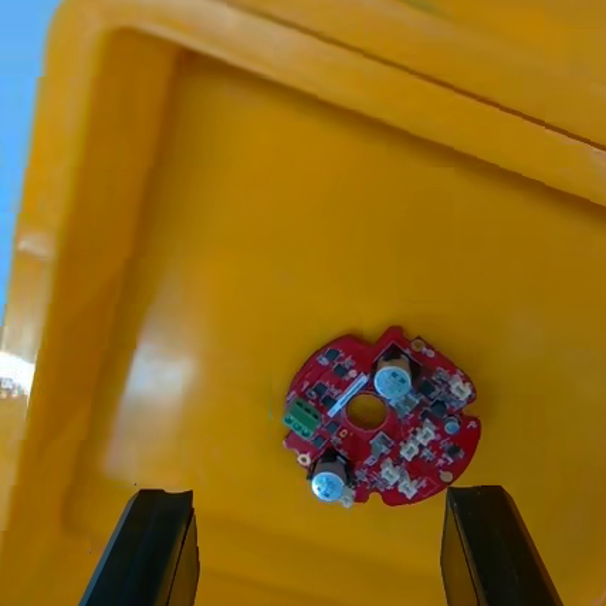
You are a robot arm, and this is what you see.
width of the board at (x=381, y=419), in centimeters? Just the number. 8.3
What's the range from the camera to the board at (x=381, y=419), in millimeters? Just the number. 269
